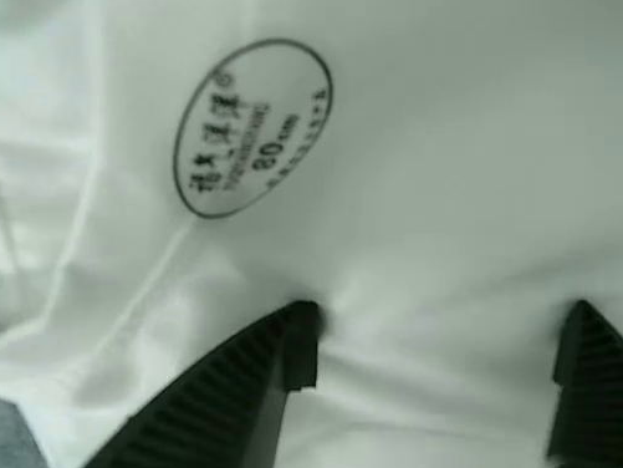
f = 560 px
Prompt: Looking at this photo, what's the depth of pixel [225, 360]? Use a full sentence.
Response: From where the picture was taken, pixel [225, 360] is about 12.1 centimetres away.

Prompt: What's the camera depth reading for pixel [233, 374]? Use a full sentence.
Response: Relative to the camera, pixel [233, 374] sits at a depth of 11.8 centimetres.

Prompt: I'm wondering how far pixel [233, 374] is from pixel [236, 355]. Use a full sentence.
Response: Measured point to point, pixel [236, 355] and pixel [233, 374] are 0.5 centimetres apart.

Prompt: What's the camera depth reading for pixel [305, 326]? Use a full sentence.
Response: From where the picture was taken, pixel [305, 326] is about 13.5 centimetres away.

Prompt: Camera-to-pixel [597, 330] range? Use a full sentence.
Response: Along the camera's viewing axis, pixel [597, 330] is 12.7 centimetres out.

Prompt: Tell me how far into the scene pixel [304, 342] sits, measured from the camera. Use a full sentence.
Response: The z-distance from the camera to pixel [304, 342] is 13.4 centimetres.

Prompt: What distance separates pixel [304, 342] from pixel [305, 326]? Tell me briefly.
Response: Straight-line distance, pixel [304, 342] to pixel [305, 326]: 0.4 centimetres.

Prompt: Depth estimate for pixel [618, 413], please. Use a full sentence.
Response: The range from the camera to pixel [618, 413] is 10.7 centimetres.

